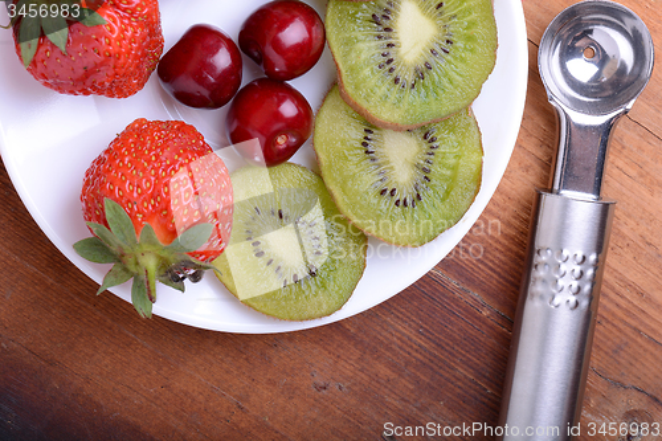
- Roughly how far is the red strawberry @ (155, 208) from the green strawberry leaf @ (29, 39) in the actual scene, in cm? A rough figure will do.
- Around 5 cm, point to point.
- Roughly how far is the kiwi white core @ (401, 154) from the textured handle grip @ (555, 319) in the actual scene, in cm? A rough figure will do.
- Around 7 cm, point to point.
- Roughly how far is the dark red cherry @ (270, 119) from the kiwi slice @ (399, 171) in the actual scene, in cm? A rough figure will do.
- Around 4 cm, point to point.
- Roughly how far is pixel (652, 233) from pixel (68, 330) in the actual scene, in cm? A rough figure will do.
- Around 19 cm, point to point.
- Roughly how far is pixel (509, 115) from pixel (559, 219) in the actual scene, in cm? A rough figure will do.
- Around 3 cm, point to point.
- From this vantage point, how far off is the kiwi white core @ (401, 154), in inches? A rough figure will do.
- I'd estimate 7 in.
